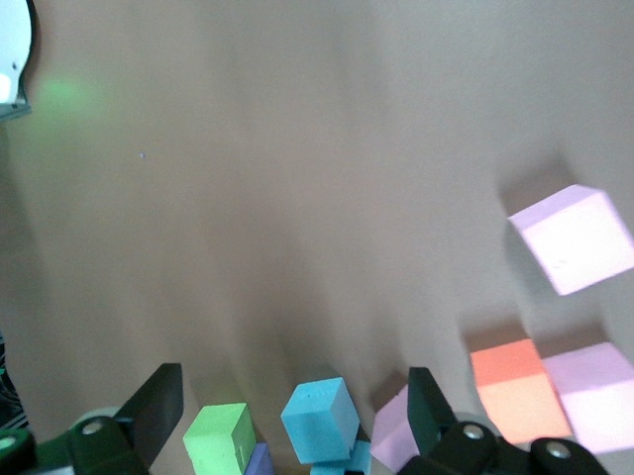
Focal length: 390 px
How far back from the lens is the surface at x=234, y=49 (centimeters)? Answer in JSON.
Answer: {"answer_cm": 38.5}
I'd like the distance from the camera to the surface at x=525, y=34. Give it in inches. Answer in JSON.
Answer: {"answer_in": 12.5}
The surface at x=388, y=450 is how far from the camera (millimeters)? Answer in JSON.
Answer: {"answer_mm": 381}
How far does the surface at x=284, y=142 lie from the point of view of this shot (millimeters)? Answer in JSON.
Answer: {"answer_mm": 395}
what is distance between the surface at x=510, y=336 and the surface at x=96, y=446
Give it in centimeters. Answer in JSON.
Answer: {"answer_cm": 38.0}
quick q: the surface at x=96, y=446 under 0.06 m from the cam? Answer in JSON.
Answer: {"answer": false}
